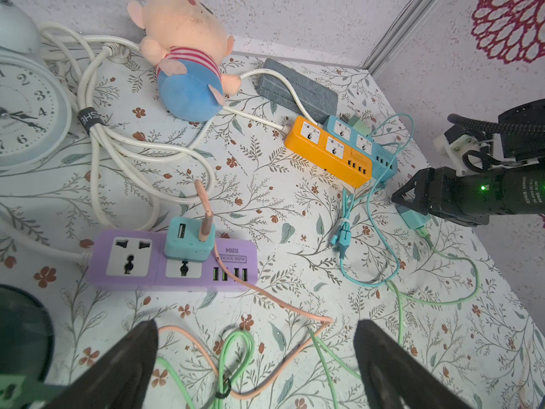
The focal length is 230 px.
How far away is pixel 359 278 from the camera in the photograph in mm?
337

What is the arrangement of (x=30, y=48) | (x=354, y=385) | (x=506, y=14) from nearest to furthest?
1. (x=30, y=48)
2. (x=354, y=385)
3. (x=506, y=14)

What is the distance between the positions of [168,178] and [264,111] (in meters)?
0.206

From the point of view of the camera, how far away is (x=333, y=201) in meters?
0.378

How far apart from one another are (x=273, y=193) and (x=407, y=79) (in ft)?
1.885

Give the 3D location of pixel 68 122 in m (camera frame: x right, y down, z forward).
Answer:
(-0.202, -0.077, 0.216)

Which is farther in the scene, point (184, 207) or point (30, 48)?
point (184, 207)

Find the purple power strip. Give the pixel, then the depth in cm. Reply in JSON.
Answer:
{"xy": [170, 261], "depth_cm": 21.5}

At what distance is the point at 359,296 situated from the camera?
323mm

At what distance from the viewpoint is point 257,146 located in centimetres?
35.9

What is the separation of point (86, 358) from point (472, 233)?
26.06 inches

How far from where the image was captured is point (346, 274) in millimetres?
325

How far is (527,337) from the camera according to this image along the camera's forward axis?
1.426 feet

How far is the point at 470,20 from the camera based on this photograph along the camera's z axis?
1.703 ft

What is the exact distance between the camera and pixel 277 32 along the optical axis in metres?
0.483

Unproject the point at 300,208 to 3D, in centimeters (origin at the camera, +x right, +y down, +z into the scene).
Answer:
(4.1, 0.5, 34.4)

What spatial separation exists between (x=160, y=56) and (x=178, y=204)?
164 mm

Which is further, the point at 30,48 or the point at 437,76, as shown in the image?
the point at 437,76
